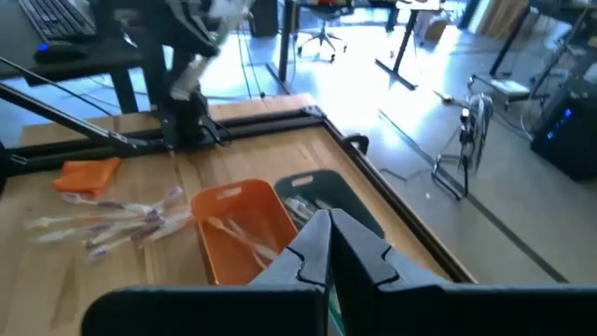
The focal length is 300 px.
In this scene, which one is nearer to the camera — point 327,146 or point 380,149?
point 327,146

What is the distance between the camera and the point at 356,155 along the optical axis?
783 mm

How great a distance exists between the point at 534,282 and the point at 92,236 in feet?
6.43

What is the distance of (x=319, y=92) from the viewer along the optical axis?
287.9 centimetres

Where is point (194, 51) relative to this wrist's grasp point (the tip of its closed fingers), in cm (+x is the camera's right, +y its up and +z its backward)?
(-15.4, 17.0, -28.4)

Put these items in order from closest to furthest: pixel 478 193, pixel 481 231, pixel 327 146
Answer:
1. pixel 327 146
2. pixel 481 231
3. pixel 478 193

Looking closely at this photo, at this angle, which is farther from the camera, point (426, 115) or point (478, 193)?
point (426, 115)

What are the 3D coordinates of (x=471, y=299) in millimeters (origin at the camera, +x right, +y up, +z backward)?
(19, -15, -35)

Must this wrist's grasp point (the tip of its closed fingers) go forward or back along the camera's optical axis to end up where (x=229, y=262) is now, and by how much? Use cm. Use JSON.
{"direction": "forward", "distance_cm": 40.4}

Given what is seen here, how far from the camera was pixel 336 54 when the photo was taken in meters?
3.65

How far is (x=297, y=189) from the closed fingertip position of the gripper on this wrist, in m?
0.51

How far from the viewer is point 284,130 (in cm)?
84.2

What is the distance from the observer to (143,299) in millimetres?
34

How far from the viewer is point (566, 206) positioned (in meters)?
2.07

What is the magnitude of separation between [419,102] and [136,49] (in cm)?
266.7

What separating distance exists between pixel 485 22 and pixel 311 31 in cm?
305.4

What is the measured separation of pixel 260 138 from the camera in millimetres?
807

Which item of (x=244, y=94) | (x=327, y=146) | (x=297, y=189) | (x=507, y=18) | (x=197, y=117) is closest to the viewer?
(x=297, y=189)

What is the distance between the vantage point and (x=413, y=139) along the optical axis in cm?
247.9

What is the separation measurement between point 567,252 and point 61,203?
2378 mm

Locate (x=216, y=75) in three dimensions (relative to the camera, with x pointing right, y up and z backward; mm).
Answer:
(-829, 879, -2855)

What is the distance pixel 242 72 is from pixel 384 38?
2312mm

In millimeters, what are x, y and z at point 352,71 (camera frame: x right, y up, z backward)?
(530, 1071, -3353)

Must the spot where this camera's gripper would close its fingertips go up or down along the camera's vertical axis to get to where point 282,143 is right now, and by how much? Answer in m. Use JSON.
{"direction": "up", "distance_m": 0.084}

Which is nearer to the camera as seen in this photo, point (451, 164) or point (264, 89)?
point (451, 164)

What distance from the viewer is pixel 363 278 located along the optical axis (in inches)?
2.58

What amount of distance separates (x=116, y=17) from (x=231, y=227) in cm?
37.2
